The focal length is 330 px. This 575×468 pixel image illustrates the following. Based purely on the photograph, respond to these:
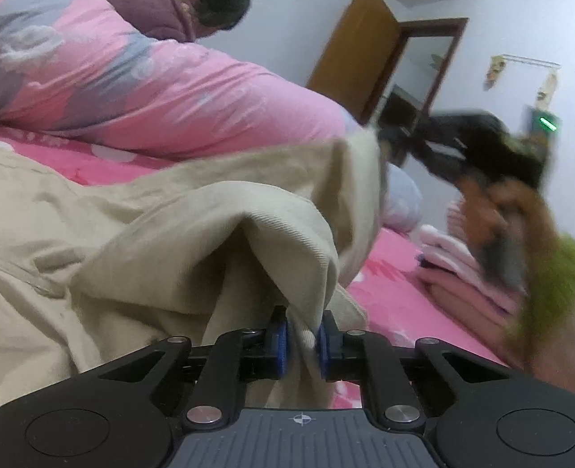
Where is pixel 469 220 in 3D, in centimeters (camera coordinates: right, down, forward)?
(15.4, -1.2, 25.6)

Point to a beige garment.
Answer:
(123, 258)

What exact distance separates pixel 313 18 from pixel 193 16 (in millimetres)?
1867

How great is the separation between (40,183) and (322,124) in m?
0.620

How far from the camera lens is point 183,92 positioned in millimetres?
559

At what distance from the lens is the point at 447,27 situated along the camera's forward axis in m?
1.946

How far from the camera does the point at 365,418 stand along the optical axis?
0.060m

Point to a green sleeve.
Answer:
[560, 266]

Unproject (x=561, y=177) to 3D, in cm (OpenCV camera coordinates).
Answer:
(122.1, -26.1, 111.7)

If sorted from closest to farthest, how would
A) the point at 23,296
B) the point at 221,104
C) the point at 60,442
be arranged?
the point at 60,442 < the point at 23,296 < the point at 221,104

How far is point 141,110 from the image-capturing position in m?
0.535

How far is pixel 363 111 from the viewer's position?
2625 millimetres

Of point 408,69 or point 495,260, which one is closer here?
point 495,260

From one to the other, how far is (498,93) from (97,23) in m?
1.901

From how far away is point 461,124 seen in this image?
0.797 ft

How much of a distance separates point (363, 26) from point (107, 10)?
2.185 m

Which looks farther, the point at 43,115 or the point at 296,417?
the point at 43,115

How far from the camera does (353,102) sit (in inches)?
98.38

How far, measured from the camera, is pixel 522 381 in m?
0.061
